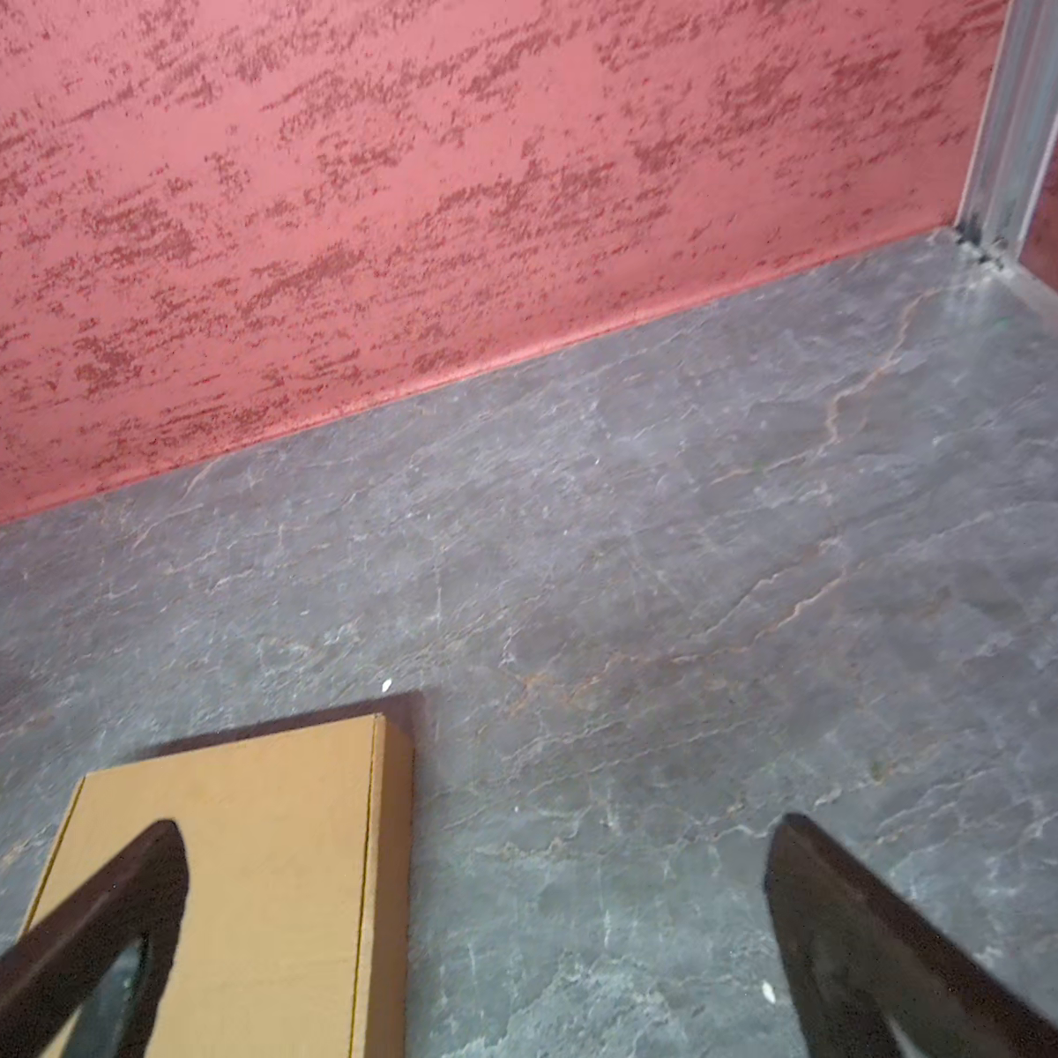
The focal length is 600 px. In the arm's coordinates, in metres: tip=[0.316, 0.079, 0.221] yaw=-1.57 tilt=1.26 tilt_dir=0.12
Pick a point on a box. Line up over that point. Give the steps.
Box: at (255, 843)
Where the gripper would land: (653, 1020)
Gap right in the image ≈ -0.174 m
Gap up in the image ≈ 0.069 m
Image right, in the arm's axes = (cos(yaw), sin(yaw)) = (cos(-1.57), sin(-1.57)) = (0.001, -1.000)
Image up, in the arm's axes = (-sin(yaw), cos(yaw)) = (1.000, 0.001)
Move = gap right · image right + gap up · image up = -0.174 · (0.001, -1.000) + 0.069 · (1.000, 0.001) = (0.069, 0.174) m
Goal = tip + move = (0.316, 0.079) + (0.069, 0.174) = (0.385, 0.253) m
Distance to move = √(0.069² + 0.174²) = 0.187 m
Lined up already (within 0.02 m)? 0.187 ≥ 0.02, so no
